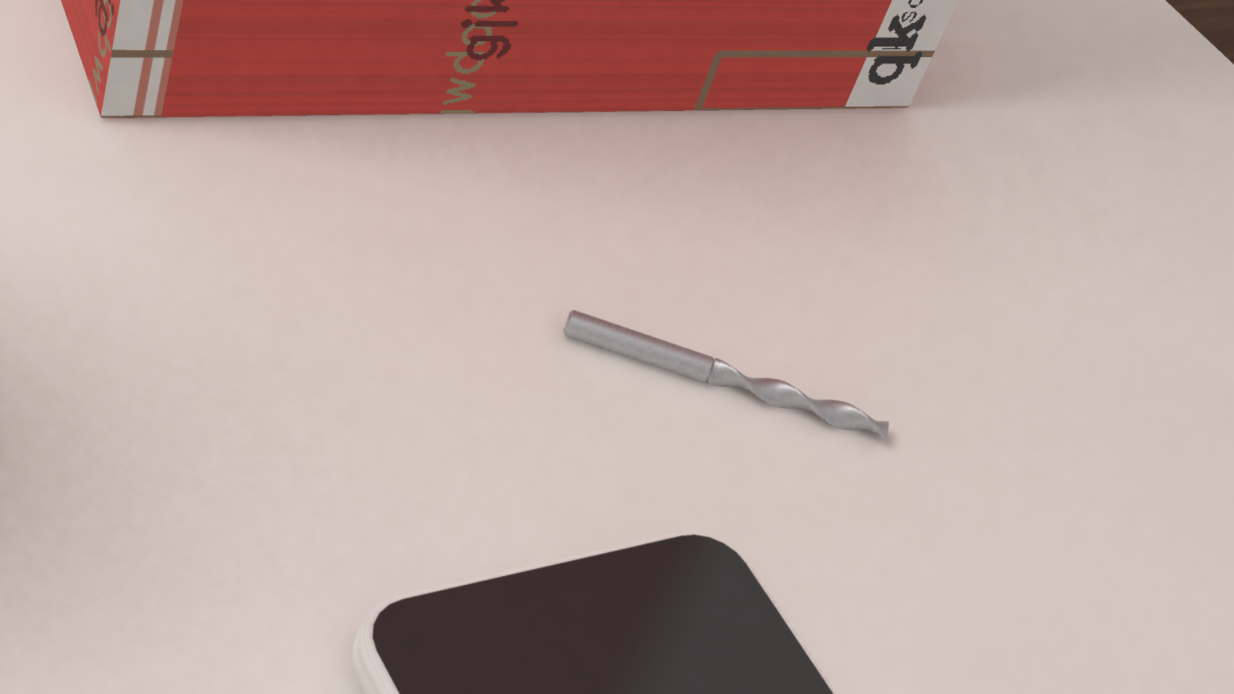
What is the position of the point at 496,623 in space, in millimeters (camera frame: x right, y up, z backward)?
(-20, -46, -373)

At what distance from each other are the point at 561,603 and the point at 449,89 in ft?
0.465

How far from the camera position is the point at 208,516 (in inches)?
15.08

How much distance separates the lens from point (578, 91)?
49.3 centimetres

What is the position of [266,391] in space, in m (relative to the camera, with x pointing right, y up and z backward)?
(-0.064, -0.008, -0.409)

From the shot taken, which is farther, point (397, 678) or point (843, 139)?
point (843, 139)

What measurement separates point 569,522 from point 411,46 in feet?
0.383

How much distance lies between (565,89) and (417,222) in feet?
0.183

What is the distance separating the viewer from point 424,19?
46.2 cm

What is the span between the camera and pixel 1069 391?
476mm

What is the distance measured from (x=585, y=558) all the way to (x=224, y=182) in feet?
0.381

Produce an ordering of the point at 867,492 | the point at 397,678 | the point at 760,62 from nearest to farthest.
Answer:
the point at 397,678 → the point at 867,492 → the point at 760,62

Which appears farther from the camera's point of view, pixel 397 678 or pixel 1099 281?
pixel 1099 281

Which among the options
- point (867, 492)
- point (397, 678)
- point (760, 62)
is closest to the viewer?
point (397, 678)

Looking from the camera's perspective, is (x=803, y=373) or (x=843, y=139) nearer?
(x=803, y=373)

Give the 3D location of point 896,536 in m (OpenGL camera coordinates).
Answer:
(0.053, -0.036, -0.428)

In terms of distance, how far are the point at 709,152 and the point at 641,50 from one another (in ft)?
0.093

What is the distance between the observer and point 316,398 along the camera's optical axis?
0.411 meters

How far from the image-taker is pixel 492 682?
14.32 inches

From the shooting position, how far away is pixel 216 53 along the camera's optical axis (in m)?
0.449

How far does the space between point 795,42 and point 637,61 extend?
0.039m

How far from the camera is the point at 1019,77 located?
1.848 ft

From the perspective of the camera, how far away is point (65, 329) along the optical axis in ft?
1.330
